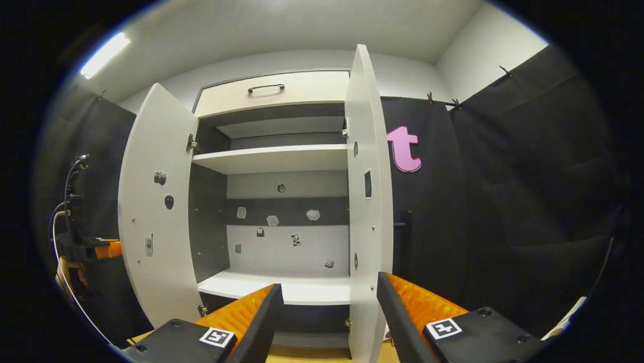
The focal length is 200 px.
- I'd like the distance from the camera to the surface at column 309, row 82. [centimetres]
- 27.4 cm
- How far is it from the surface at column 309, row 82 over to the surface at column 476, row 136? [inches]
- 19.7 in
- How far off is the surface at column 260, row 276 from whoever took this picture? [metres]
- 0.299 m
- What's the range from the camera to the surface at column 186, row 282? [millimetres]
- 188 mm
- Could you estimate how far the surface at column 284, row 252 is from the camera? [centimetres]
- 34.8 cm
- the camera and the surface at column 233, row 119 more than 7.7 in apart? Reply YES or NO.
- YES
